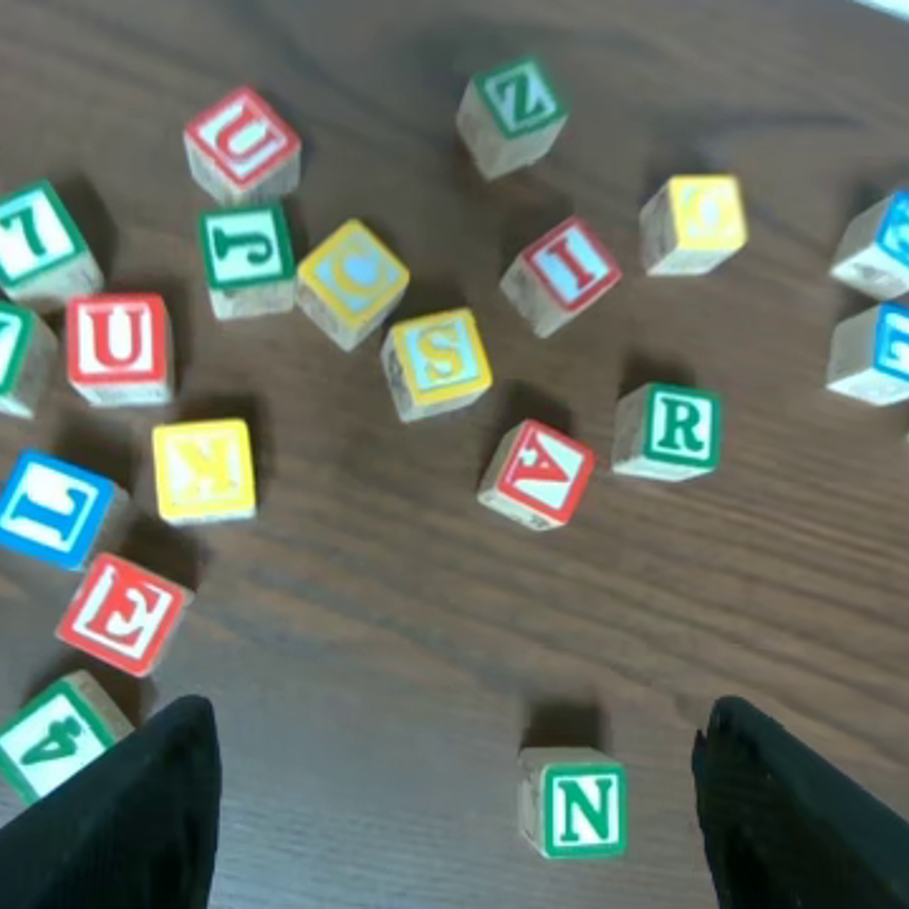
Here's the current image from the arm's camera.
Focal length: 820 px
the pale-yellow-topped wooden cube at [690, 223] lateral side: Right.
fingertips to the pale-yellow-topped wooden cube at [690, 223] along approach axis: 0.254 meters.
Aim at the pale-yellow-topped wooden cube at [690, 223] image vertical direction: Up.
